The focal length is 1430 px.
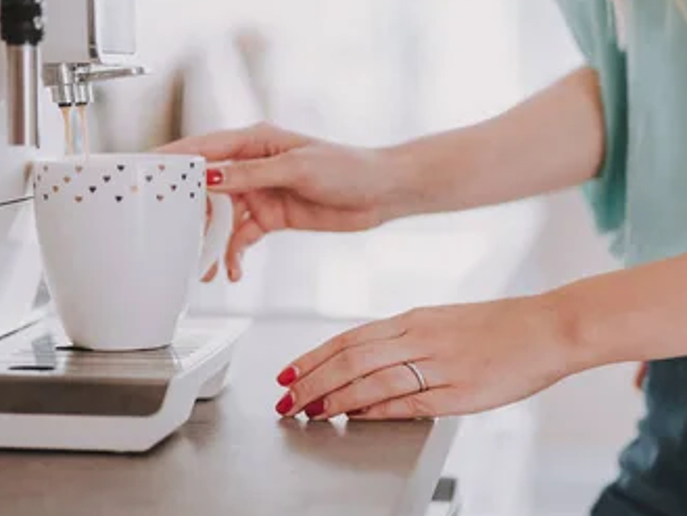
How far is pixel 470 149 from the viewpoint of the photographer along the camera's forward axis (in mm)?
1255

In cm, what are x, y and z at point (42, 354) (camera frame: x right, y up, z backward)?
(-19, -6, -90)

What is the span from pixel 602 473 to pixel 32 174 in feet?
7.05

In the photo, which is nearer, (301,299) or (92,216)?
(92,216)

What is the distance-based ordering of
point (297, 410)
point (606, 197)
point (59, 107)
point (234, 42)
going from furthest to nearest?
1. point (234, 42)
2. point (606, 197)
3. point (59, 107)
4. point (297, 410)

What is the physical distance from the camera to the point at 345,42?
274cm

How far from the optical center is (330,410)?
855 millimetres

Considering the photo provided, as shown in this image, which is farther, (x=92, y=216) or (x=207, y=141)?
(x=207, y=141)

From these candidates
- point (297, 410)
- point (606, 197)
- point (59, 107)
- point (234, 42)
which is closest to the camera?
point (297, 410)

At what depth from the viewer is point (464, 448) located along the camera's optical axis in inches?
109

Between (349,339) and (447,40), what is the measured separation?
192 cm

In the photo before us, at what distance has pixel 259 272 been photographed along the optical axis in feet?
9.22

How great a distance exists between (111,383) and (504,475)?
2.07 m

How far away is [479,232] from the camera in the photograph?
9.18 feet

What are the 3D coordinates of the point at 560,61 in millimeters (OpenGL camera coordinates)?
(409, 370, -2709)

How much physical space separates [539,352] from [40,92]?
0.37 m

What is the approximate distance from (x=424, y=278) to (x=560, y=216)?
29cm

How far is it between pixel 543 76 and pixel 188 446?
1992mm

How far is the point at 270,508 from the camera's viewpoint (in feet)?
2.22

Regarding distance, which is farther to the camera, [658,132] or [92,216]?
[658,132]

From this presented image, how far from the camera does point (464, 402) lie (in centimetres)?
85

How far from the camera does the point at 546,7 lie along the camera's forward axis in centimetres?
269

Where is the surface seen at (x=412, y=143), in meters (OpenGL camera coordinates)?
(0.06, 0.10, -1.25)
